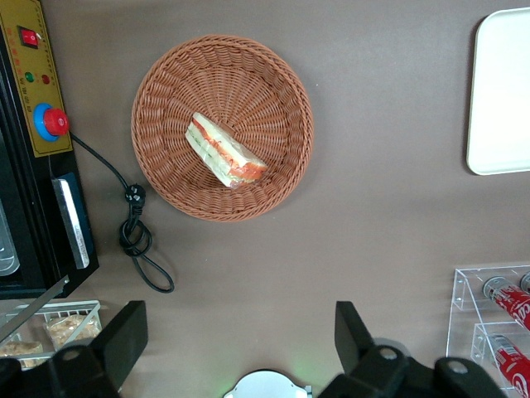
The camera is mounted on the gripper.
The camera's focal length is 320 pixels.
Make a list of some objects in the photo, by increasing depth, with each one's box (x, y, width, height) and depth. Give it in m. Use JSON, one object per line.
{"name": "wrapped sandwich", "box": [186, 113, 81, 75], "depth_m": 0.461}
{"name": "black toaster oven", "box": [0, 0, 99, 299], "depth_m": 0.484}
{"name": "round wicker basket", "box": [132, 36, 181, 185], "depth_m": 0.529}
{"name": "white rectangular tray", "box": [467, 7, 63, 168], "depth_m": 0.564}
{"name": "red soda can", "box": [489, 335, 41, 63], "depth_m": 0.590}
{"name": "wrapped bread", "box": [0, 341, 45, 28], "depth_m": 0.610}
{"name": "red soda can", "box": [483, 277, 47, 53], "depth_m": 0.614}
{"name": "wrapped bread", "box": [45, 314, 57, 36], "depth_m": 0.637}
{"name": "white plastic basket", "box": [0, 300, 101, 62], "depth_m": 0.643}
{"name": "clear acrylic can rack", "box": [446, 265, 84, 133], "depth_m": 0.674}

